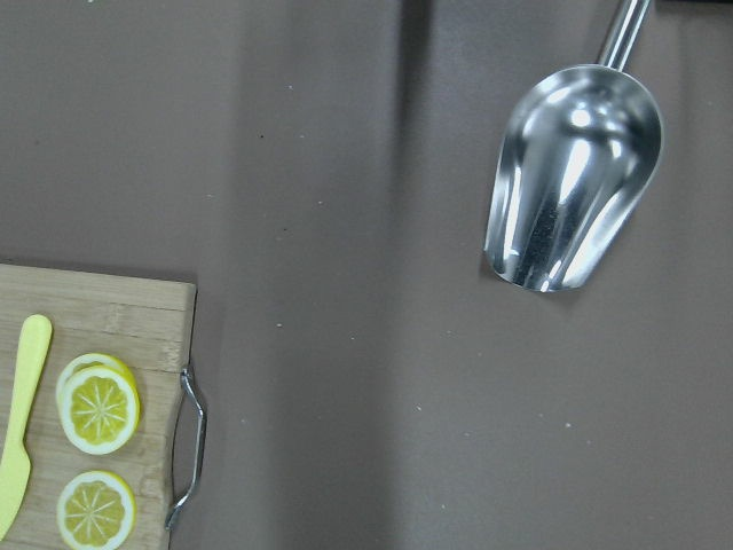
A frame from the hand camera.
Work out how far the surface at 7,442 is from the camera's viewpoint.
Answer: 38.2 centimeters, roughly.
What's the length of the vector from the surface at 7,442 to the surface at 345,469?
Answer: 24.6 centimeters
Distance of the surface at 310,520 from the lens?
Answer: Close to 38.1 centimeters.
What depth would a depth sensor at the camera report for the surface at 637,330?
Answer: The depth is 36.6 centimeters.
